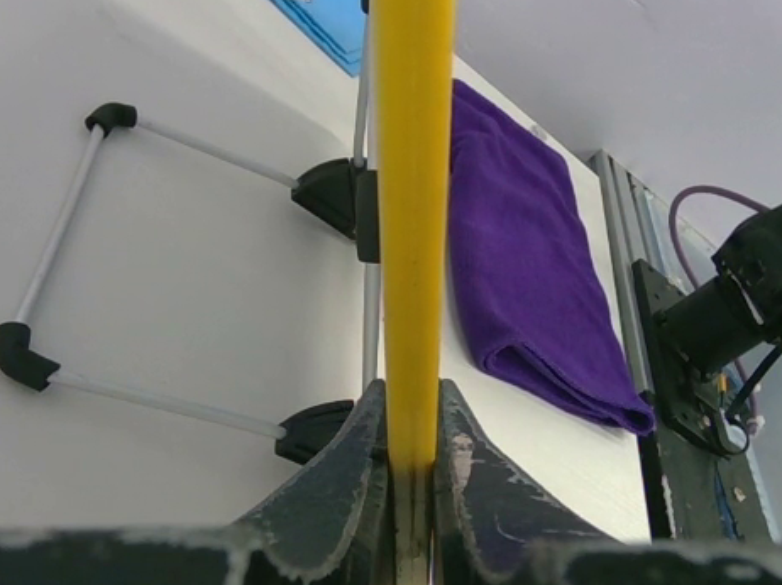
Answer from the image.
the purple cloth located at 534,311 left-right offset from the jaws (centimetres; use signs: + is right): +7
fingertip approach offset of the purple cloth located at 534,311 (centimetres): 20
